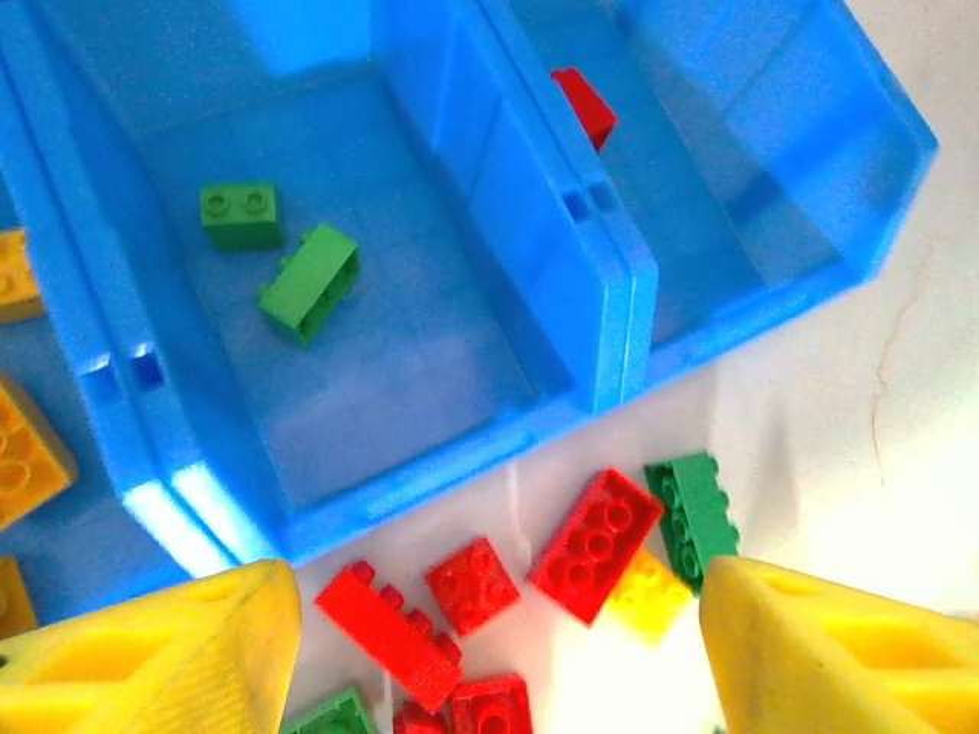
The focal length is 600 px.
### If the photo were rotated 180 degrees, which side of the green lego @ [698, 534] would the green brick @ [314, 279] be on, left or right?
Right

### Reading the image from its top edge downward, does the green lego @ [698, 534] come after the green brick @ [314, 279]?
Yes

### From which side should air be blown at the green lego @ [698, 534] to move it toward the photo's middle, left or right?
Right

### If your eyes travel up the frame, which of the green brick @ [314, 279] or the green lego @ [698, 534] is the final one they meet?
The green brick

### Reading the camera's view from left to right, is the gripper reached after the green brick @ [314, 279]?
Yes

